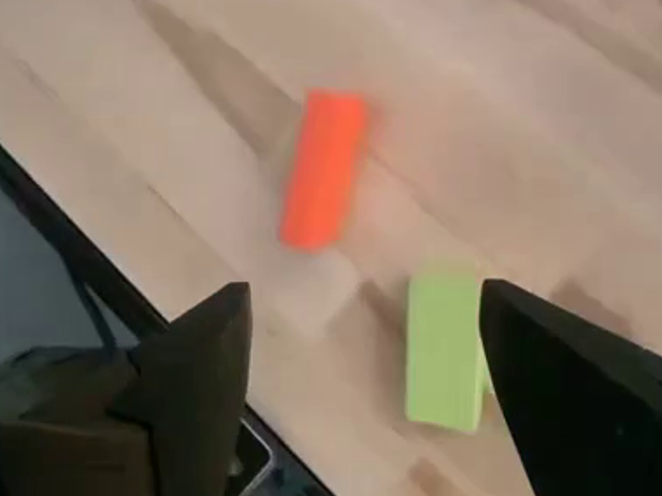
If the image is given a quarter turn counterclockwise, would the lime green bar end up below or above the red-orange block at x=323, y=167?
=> above
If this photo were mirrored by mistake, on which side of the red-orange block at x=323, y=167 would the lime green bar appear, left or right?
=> left
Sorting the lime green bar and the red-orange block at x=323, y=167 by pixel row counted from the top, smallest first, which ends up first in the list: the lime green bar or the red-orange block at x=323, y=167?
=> the red-orange block
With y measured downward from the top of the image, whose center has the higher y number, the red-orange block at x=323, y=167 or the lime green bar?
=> the lime green bar
